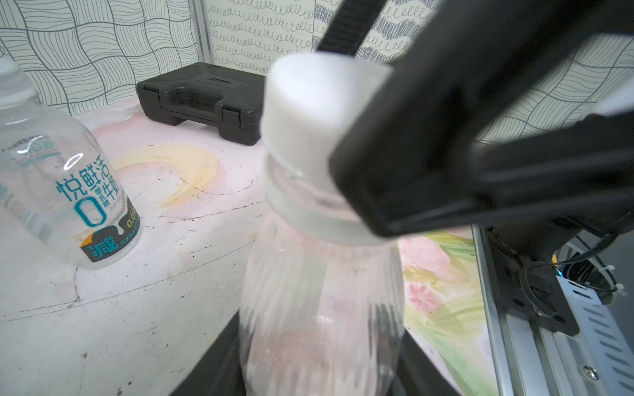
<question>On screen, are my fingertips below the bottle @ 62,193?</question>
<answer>Yes.</answer>
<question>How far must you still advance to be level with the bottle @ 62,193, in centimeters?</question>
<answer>About 8.7 cm.</answer>
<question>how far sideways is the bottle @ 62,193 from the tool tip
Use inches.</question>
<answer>7.4 in to the left.</answer>
